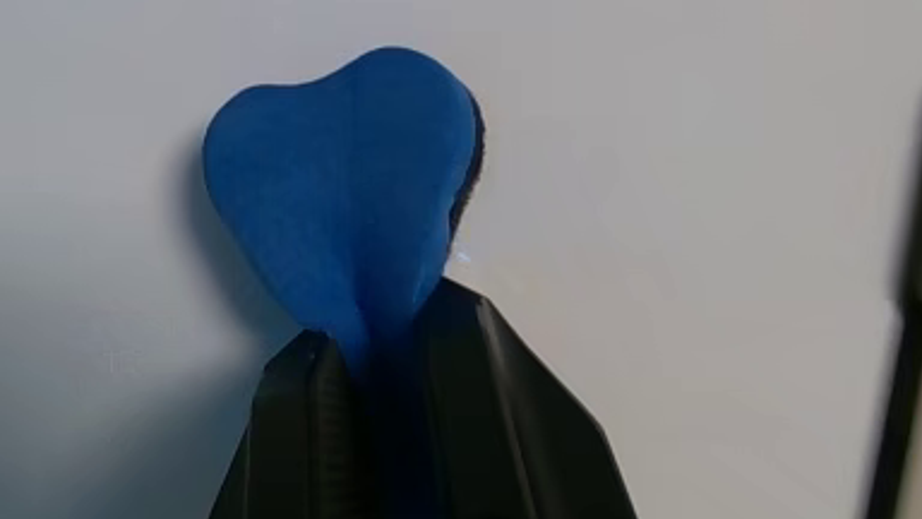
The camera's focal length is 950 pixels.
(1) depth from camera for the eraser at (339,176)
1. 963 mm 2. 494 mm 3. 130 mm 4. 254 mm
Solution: 3.
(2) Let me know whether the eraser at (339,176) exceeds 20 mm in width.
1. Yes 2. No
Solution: 1.
